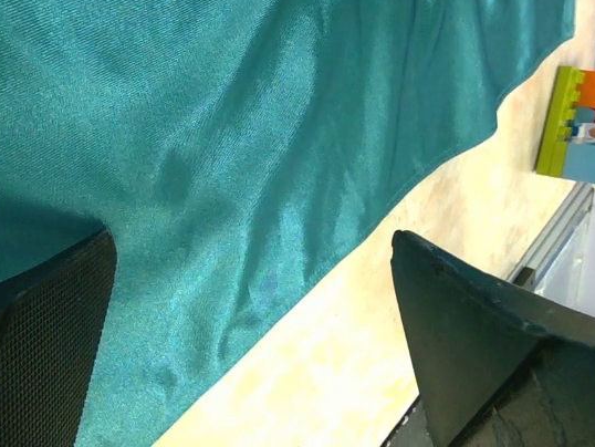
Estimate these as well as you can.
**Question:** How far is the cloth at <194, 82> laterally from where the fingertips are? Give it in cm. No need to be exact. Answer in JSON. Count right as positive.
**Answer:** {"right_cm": -2}

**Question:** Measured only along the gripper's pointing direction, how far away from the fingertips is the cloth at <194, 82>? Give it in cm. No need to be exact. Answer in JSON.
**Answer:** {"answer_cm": 5}

